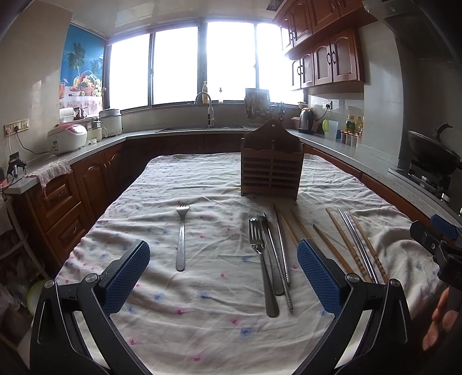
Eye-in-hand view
How wide must the gripper open to fit around the slatted wooden utensil holder? A rough figure will do.

145 millimetres

Which lies at a shorter distance from the camera: the cloth-covered table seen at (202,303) or the slatted wooden utensil holder?

The cloth-covered table

How far is the lone fork seen at (181,236) away from the cloth-covered table? A rough figure will do.

135 millimetres

